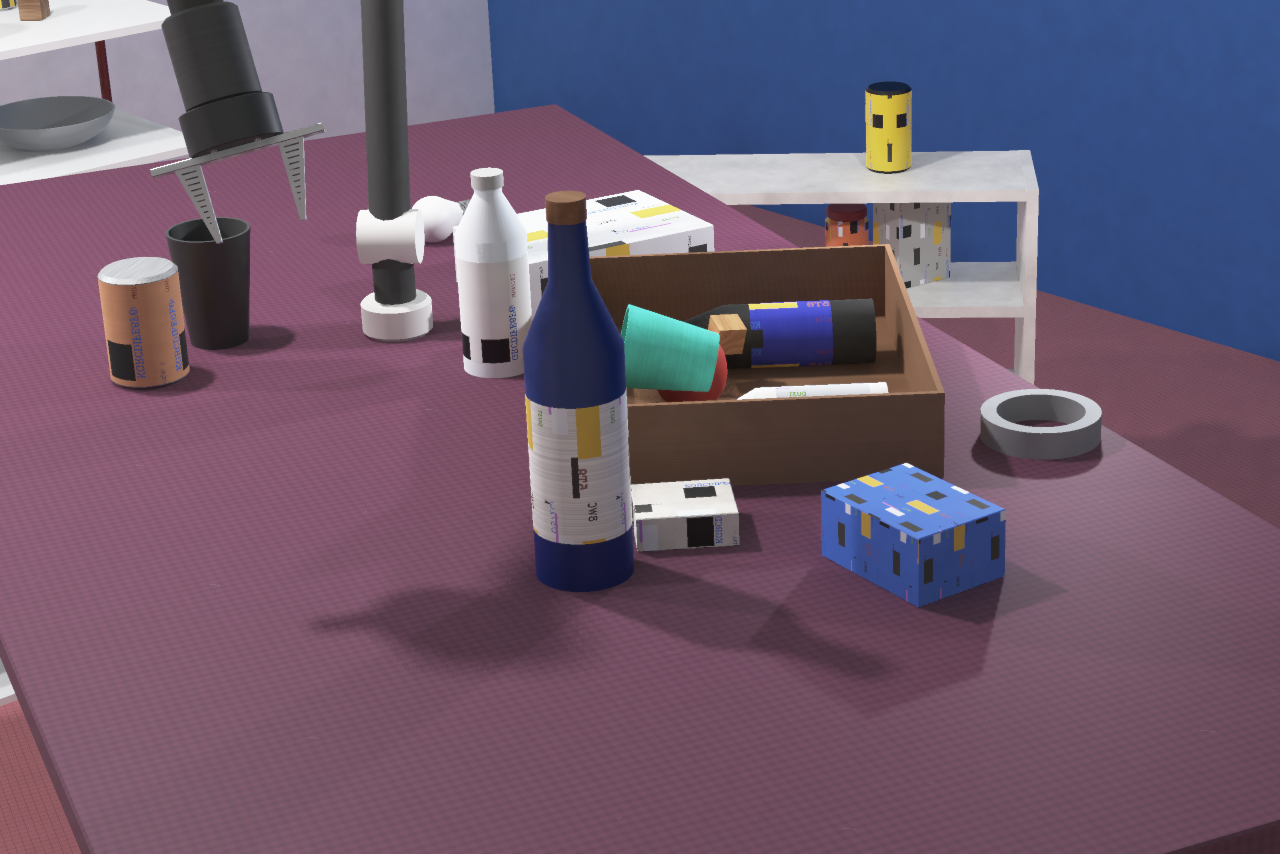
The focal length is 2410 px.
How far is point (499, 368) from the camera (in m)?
2.256
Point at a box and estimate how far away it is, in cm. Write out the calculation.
Location: (684, 515)
Endpoints: (632, 518), (737, 511)
Apparent size = √((737 - 632)² + (518 - 511)²) = 105 px
Actual size ≈ 8.2 cm
Distance = focal length × actual size / apparent size = 2410 × 8.2 / 105 = 188.2 cm
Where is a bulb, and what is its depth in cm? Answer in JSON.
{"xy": [440, 216], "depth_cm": 262.8}
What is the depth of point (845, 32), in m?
5.378
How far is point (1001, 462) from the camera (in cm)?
202.7
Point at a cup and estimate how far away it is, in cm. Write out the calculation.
Location: (213, 280)
Endpoints: (180, 283), (249, 283)
Apparent size = 249 - 180 = 69 px
Actual size ≈ 6.6 cm
Distance = focal length × actual size / apparent size = 2410 × 6.6 / 69 = 230.5 cm
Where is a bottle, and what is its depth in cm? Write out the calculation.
Location: (577, 418)
Endpoints: (564, 191), (587, 591)
Apparent size = √((587 - 564)² + (591 - 191)²) = 401 px
Actual size ≈ 30.7 cm
Distance = focal length × actual size / apparent size = 2410 × 30.7 / 401 = 184.5 cm
